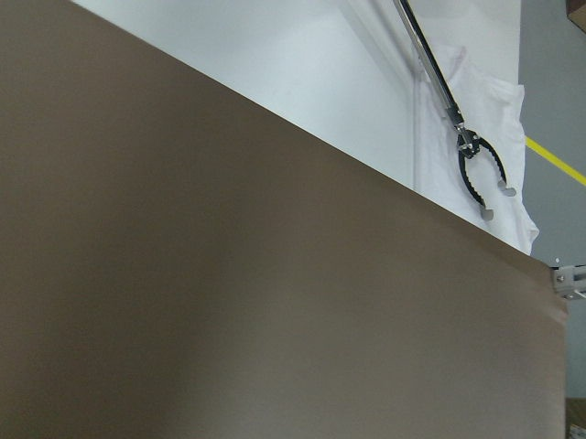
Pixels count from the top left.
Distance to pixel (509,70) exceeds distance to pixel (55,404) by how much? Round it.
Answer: 55 cm
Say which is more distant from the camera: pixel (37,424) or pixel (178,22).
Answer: pixel (178,22)
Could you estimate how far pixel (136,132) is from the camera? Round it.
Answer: 35 cm
